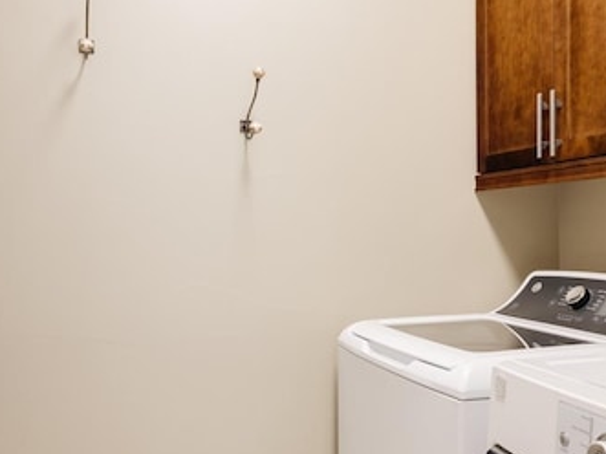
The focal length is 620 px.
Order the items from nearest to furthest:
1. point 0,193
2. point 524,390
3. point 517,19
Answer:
point 524,390 < point 0,193 < point 517,19

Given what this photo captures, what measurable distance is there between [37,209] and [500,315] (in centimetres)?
133

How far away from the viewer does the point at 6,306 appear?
1.51 metres

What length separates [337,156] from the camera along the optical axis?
5.98ft

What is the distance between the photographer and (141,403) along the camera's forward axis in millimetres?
1625

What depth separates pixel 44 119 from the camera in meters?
1.55

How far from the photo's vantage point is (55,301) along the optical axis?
1.55 metres

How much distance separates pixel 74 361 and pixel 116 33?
2.87 ft

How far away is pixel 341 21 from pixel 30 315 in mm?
1199

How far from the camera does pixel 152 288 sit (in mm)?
1639

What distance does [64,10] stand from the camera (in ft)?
5.11

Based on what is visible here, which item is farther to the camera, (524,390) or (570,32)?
(570,32)

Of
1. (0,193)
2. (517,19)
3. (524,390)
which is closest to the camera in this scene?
(524,390)

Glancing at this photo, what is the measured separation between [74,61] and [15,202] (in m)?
0.40

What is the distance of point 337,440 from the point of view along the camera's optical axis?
1.78 metres

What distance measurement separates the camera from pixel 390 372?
1.40 m

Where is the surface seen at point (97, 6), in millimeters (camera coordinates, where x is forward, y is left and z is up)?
(1587, 543, 582)

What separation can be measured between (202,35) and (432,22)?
71cm

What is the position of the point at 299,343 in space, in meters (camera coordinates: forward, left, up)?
(1.78, 0.02, -0.34)

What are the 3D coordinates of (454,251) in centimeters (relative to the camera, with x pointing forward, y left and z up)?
(195, -46, -8)

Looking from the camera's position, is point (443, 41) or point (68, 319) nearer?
point (68, 319)

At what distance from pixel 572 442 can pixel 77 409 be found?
1.18 meters
